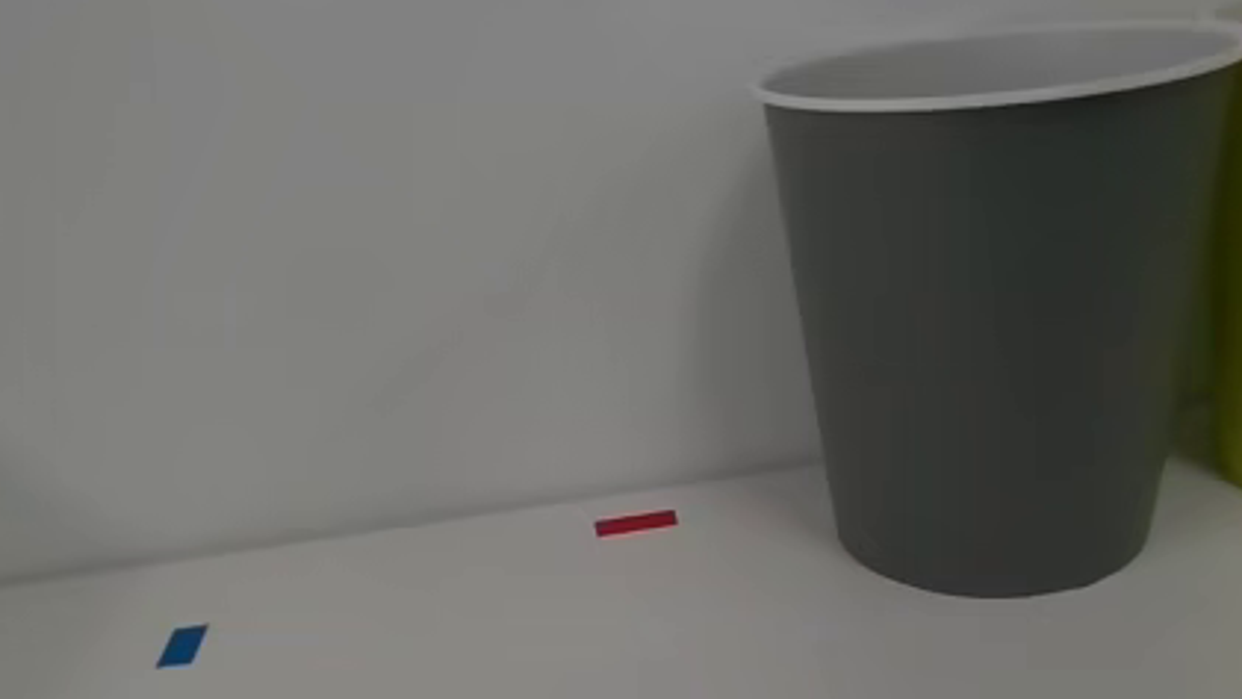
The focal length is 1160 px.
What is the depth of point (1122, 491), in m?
0.513
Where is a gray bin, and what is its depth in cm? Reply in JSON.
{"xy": [995, 293], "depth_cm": 45.9}
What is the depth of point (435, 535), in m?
0.664
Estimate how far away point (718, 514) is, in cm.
64.1
